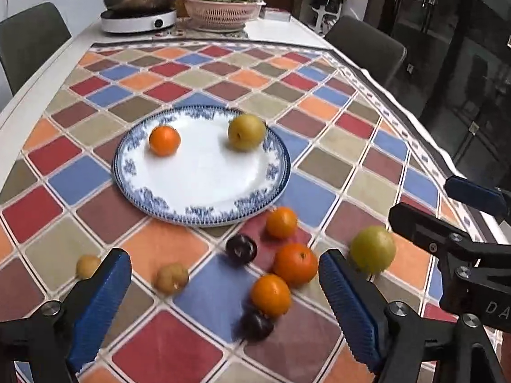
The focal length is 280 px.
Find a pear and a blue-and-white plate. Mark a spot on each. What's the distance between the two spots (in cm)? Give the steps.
Pear: pixel (246, 130), depth ≈ 34.1 cm
Blue-and-white plate: pixel (208, 184), depth ≈ 32.3 cm
Gap across the image ≈ 7.9 cm
Depth gap = 34.1 − 32.3 = 1.8 cm
Straight-line distance = √(gap across the image² + depth gap²) = √(7.9² + 1.8²) = 8.1 cm
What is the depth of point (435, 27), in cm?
109.7
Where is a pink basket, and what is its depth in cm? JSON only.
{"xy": [218, 16], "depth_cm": 71.0}
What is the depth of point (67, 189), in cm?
30.1
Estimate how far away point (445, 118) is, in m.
1.14
